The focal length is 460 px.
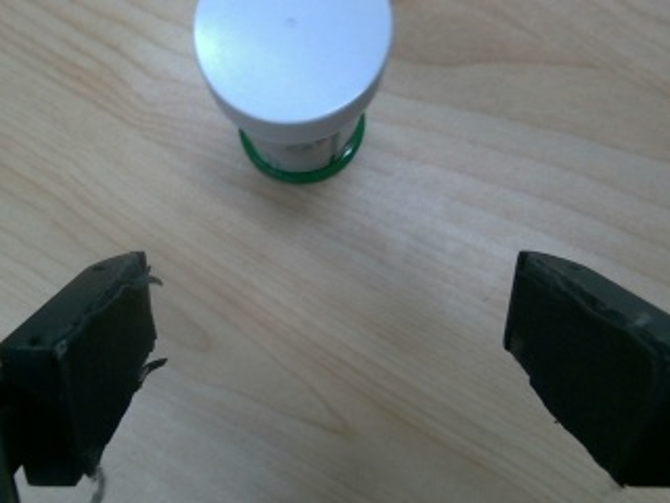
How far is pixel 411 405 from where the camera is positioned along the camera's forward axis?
0.451ft

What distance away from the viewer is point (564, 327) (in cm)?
8.2

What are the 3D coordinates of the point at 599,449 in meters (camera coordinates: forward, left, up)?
(0.075, -0.041, -0.031)

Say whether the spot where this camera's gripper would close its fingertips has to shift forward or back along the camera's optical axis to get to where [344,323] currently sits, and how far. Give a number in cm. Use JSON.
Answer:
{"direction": "forward", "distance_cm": 2.6}

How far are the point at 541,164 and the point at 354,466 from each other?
0.11m

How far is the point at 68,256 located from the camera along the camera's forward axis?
0.14m

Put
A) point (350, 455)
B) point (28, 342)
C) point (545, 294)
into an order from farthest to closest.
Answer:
1. point (350, 455)
2. point (545, 294)
3. point (28, 342)

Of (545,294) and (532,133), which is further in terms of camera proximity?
(532,133)

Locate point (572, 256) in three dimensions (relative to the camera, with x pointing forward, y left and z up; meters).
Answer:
(0.142, -0.070, -0.002)

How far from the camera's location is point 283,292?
0.455 feet

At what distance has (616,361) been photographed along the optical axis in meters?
0.07

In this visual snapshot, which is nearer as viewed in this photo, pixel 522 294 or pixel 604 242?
pixel 522 294

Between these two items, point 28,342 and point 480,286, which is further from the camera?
point 480,286

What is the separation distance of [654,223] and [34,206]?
19.2cm

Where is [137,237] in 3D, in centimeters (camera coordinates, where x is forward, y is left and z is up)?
(13.9, 6.3, 0.4)

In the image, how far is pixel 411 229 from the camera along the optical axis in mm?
141

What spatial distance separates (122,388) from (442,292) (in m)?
0.09

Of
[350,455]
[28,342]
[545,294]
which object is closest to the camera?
[28,342]

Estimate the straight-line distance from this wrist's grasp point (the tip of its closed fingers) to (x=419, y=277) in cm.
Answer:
3.9

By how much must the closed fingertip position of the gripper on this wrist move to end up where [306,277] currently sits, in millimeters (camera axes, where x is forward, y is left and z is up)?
(27, 7, 1)

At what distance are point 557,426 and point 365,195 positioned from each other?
88mm

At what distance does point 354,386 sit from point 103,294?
8.5 centimetres

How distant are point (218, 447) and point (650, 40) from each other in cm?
18.0

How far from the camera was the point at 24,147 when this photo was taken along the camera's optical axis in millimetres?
139

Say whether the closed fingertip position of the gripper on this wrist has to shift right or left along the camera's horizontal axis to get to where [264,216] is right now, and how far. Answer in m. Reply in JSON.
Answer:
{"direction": "left", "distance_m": 0.020}

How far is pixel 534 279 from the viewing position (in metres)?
0.09

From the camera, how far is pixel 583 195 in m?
0.14
